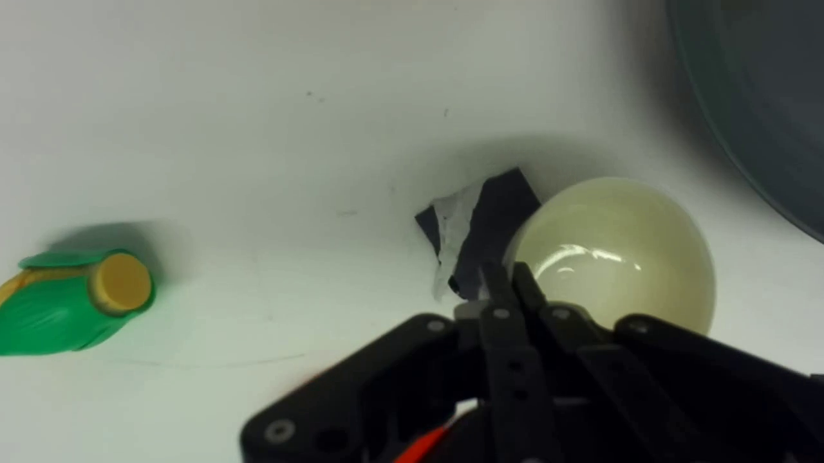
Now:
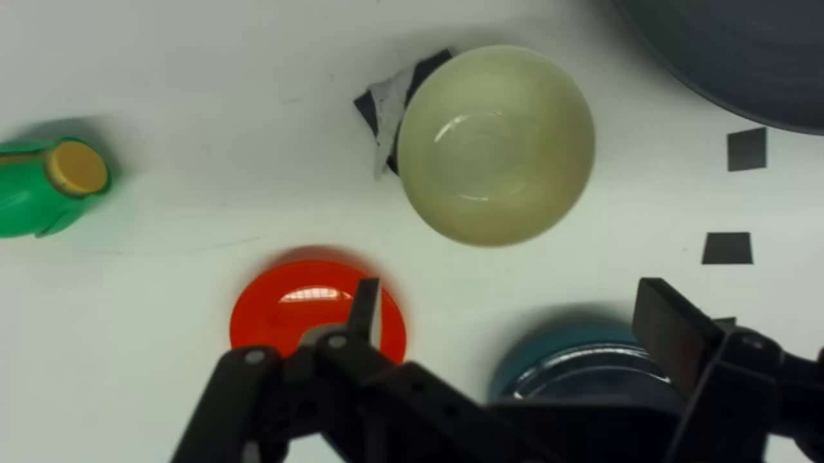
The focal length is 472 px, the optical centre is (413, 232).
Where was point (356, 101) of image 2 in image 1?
[418, 217]
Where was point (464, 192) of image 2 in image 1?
hidden
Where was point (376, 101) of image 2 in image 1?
[439, 218]
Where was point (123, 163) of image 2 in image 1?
[168, 271]
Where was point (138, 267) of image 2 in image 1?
[172, 380]
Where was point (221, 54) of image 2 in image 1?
[279, 166]
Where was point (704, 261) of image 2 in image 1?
hidden
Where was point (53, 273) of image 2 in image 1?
[84, 381]
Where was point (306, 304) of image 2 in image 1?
hidden
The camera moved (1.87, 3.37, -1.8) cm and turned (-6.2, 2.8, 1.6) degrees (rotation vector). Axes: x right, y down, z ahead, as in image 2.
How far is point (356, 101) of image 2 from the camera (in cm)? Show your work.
In image 1: (418, 217)
Lens distortion: small
With the camera's turn undone = (418, 217) rotated by (6.2, -2.8, -1.6) degrees = (394, 166)
Parallax in y = 166 − 101 = 65 px
Pixels from centre = 166 − 232 = -66 px
Depth = (focal length × move down − pixels from centre × move ahead) / parallax = (472 × 3.37 − (-66) × (-1.8)) / 65 = (1590.64 − 118.8) / 65 = 1471.84 / 65 = 22.6 cm
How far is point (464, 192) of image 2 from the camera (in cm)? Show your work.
In image 1: hidden, so can't triangulate
Depth ≈ 22.6 cm
